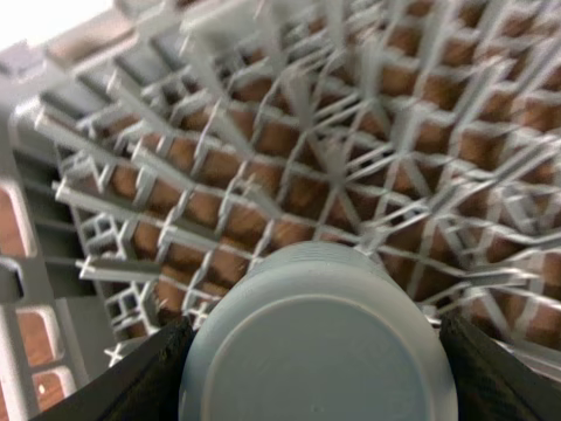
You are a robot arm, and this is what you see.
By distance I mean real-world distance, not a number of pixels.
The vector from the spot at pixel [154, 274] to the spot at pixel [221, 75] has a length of 17 centimetres.
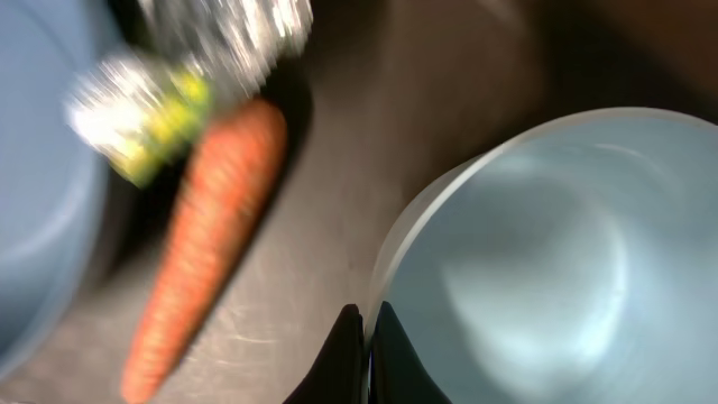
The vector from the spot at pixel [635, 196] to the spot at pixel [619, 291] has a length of 4 centimetres.
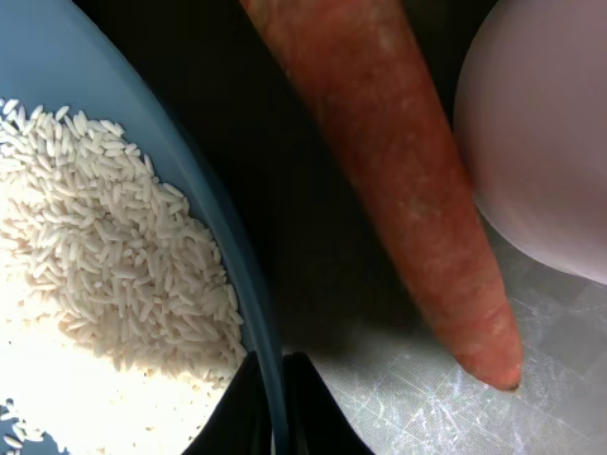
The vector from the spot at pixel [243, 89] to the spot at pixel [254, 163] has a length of 2 centimetres.
